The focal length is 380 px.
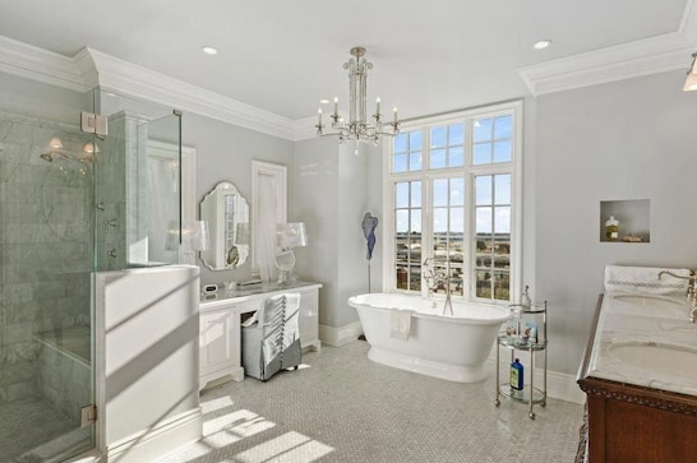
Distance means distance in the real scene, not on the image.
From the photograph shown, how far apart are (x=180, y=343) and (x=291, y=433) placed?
3.27ft

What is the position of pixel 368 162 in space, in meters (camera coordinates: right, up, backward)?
(0.27, 0.95, -5.32)

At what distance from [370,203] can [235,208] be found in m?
1.84

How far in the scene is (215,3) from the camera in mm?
2439

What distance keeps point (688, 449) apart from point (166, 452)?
104 inches

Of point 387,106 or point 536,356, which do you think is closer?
point 536,356

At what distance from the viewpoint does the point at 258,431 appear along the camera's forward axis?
2704 millimetres

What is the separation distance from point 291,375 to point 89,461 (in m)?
1.92

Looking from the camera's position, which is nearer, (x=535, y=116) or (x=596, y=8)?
(x=596, y=8)

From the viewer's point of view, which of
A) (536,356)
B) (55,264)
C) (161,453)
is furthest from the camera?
(536,356)

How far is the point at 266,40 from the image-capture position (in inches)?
114

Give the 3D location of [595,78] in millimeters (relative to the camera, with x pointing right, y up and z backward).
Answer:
(2018, 1248, -3174)

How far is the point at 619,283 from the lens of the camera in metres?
2.95

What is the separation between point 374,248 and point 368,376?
1918 mm

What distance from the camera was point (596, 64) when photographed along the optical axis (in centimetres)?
310

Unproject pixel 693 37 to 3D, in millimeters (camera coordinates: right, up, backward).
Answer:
(2389, 1339, -2696)

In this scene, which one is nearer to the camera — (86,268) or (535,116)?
(86,268)

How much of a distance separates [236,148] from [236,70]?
1.12m

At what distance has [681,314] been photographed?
1.92 meters

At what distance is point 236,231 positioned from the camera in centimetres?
439

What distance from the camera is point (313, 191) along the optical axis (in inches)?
196

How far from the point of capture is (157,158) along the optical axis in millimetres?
2672

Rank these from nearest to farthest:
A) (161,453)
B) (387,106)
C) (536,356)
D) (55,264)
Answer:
(161,453), (55,264), (536,356), (387,106)
